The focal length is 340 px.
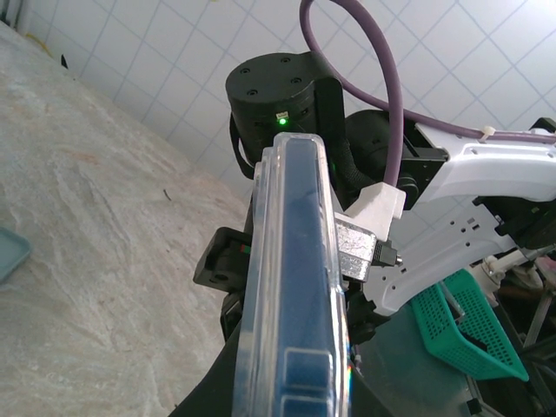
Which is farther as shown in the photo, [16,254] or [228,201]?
[228,201]

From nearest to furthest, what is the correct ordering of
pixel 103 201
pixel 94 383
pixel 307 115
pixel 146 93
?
1. pixel 307 115
2. pixel 94 383
3. pixel 103 201
4. pixel 146 93

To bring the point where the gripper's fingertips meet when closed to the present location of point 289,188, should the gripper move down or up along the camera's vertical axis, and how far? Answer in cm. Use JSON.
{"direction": "up", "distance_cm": 3.7}

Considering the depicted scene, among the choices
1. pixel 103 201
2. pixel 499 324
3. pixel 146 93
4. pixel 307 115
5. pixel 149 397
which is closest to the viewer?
pixel 307 115

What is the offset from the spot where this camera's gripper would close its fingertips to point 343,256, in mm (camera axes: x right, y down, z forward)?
(27, -13, 51)

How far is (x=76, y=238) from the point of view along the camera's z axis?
428 mm

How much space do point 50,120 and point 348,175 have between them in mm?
506

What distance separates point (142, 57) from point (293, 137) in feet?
2.356

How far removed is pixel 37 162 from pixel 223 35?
1.280 feet

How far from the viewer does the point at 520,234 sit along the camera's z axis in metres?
0.392

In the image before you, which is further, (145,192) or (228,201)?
(228,201)

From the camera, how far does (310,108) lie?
20.7cm

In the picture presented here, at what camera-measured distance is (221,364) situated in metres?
0.065

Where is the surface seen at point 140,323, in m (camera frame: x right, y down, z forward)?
(-0.165, 0.137, 0.409)

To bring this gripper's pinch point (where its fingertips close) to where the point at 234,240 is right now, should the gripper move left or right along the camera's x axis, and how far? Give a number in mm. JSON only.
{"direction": "left", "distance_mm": 26}

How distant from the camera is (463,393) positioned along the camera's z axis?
30.92 inches

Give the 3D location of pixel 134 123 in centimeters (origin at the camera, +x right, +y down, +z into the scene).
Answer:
(-27.8, -16.8, 65.9)

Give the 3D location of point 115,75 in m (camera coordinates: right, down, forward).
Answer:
(-0.334, -0.280, 0.701)

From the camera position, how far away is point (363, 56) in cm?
63.0

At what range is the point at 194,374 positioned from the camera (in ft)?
1.346

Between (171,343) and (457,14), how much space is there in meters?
0.685

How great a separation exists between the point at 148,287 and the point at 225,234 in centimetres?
29.7

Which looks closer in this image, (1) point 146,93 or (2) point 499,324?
(1) point 146,93

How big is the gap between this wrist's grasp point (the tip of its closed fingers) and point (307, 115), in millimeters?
145

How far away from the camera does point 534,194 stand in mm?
341

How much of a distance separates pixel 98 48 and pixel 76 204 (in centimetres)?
39.4

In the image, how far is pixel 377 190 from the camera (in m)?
0.175
